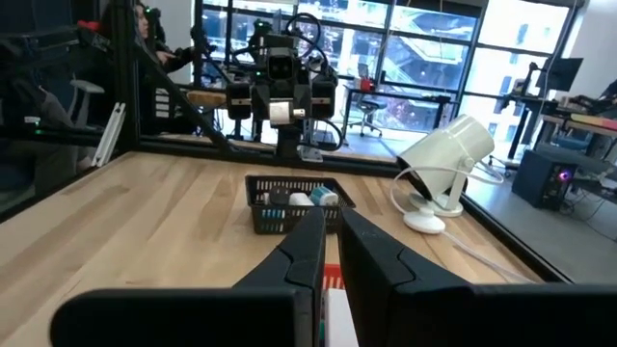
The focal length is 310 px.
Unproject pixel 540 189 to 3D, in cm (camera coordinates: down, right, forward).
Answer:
(17.5, 216.7, 288.7)

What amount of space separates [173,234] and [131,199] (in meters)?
0.134

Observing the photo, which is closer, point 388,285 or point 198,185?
point 388,285

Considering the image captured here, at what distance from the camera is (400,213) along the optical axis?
57.7 centimetres

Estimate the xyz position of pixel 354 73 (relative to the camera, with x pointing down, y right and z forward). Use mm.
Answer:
(-1273, 622, 4127)

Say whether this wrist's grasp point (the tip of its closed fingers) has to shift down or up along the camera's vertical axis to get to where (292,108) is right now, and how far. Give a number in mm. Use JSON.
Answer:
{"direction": "up", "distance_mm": 117}

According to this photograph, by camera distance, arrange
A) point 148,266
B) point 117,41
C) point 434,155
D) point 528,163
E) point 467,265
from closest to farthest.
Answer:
point 148,266, point 467,265, point 434,155, point 117,41, point 528,163

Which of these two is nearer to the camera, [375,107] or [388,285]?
[388,285]

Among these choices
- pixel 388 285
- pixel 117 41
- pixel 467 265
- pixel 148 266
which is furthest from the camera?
pixel 117 41

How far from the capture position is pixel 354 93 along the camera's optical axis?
161.64 inches

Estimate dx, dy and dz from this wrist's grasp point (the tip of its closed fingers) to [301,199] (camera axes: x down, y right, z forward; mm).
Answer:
(25, -19, 372)

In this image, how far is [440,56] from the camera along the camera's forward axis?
13.343 ft

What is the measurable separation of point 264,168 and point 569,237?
110.93 inches

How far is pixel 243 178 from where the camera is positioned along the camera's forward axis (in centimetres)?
64.1

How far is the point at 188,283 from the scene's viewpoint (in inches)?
13.48

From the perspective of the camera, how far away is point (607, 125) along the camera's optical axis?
2697 mm

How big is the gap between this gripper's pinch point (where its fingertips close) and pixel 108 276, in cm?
33.4

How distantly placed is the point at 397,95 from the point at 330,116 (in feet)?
12.516

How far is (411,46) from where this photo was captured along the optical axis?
4032 millimetres

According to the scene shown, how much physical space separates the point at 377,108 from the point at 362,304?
168.81 inches

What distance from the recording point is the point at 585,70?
3448 millimetres

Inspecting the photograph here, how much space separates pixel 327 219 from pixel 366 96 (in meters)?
3.881

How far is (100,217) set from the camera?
441 mm

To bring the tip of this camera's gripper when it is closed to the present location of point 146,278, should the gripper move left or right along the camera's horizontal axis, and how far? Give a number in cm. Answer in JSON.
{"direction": "left", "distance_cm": 18.7}

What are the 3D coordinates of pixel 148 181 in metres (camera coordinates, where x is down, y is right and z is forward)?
(0.020, -0.290, 0.574)

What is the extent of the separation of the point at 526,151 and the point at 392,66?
1877 millimetres
